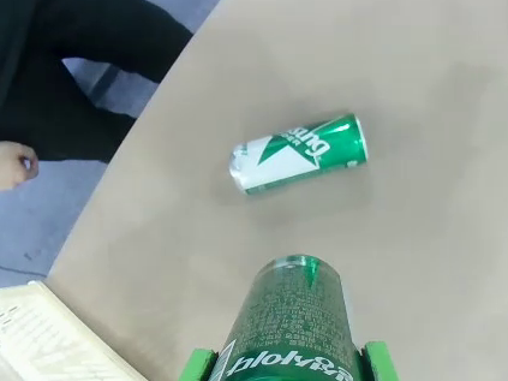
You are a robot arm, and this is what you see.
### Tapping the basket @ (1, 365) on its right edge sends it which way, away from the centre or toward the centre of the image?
Away from the centre

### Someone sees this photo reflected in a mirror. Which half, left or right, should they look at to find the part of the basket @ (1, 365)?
Right

